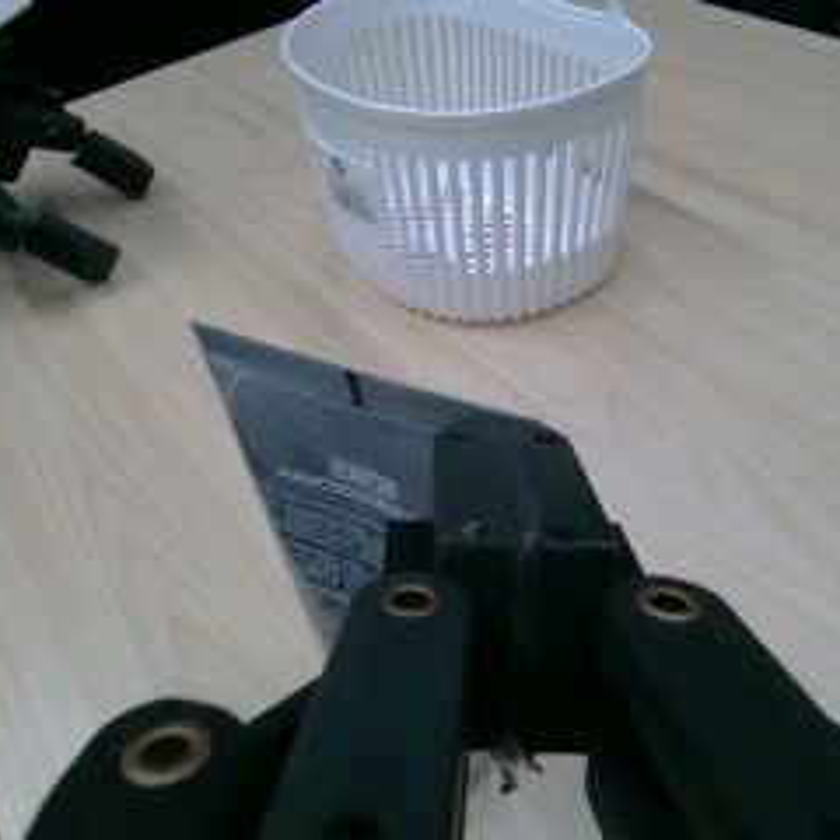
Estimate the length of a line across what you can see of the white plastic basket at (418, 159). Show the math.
True size ≈ 13.0 cm
Edges: (313, 161), (631, 161)
Apparent size = 631 - 313 = 318 px
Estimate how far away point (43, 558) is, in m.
0.27
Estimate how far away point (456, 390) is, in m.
0.31
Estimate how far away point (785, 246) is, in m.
0.35
